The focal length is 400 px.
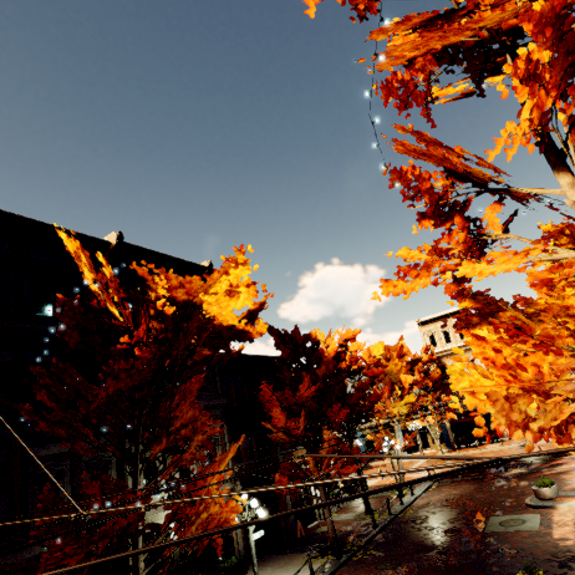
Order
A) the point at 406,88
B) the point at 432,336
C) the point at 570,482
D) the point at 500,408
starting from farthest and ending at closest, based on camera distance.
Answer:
the point at 432,336 → the point at 570,482 → the point at 406,88 → the point at 500,408

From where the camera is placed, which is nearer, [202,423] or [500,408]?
[500,408]

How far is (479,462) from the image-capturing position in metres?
2.37

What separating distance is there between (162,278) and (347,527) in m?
17.2

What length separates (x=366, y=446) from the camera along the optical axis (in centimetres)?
4547

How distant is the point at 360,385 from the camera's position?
22.3m

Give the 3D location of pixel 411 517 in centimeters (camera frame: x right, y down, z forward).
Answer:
(641, 1190, 1931)

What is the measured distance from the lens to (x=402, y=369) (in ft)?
82.8

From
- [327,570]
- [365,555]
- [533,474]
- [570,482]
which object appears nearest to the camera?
[327,570]

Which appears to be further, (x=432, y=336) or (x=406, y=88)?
(x=432, y=336)

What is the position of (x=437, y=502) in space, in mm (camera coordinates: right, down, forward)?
(8451, 12121, 21005)

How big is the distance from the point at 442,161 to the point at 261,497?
59.7ft

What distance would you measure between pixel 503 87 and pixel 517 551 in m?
14.8

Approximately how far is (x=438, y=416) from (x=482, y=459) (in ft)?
136

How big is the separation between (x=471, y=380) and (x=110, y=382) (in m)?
8.07

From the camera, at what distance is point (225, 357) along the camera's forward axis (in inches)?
514

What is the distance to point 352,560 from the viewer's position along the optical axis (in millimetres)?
15197

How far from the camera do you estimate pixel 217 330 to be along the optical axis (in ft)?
37.2

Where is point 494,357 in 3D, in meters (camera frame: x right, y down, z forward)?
(2.12, 0.73, 3.88)

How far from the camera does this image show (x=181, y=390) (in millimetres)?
13035

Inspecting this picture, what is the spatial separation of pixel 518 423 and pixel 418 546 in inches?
562

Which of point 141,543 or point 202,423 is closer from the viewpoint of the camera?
point 202,423

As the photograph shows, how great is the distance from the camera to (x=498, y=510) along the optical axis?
17.1 metres
